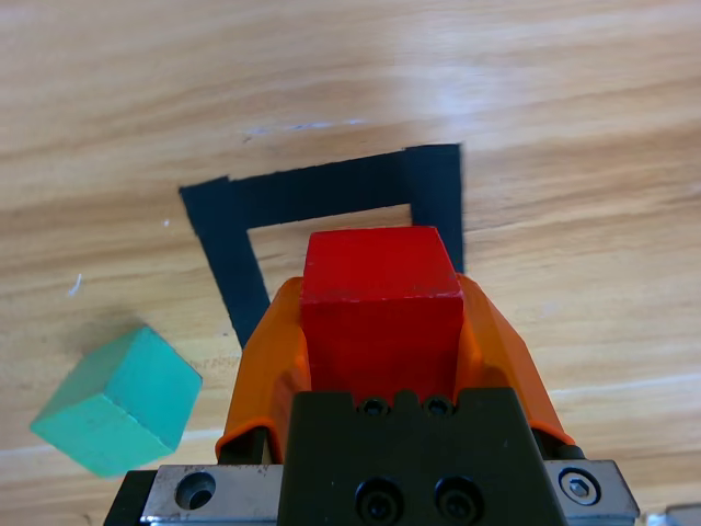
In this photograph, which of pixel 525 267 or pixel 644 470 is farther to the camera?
pixel 644 470

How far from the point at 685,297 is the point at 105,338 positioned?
254 millimetres

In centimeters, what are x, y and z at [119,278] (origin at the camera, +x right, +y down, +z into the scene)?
(-9.5, 0.5, 17.7)

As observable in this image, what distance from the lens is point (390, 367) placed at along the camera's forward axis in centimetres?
11.4

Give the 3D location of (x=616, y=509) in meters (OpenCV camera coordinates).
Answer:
(0.043, 0.040, 0.069)

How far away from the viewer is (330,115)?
14.3cm

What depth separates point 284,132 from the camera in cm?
14.6

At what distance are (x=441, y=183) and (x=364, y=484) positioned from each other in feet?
0.378

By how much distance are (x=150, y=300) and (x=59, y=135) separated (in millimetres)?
72

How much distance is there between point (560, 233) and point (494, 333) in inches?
3.23

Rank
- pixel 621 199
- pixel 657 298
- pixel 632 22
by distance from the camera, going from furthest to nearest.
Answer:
pixel 657 298
pixel 621 199
pixel 632 22

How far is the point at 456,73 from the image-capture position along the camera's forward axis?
13.7 cm

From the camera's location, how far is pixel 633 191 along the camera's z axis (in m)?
0.157

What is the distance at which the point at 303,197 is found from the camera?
159 mm

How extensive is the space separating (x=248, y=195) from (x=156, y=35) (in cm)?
5.7

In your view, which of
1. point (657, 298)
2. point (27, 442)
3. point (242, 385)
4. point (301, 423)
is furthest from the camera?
point (27, 442)

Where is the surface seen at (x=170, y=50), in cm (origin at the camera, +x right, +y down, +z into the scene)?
(-5.6, -6.7, 13.3)

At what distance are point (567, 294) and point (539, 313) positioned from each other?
0.014 m

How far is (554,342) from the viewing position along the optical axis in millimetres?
195

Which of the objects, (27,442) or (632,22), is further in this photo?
(27,442)

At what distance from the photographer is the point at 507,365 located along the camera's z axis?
0.313 feet

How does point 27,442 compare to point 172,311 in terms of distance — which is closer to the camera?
point 172,311

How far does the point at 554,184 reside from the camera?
6.14 inches
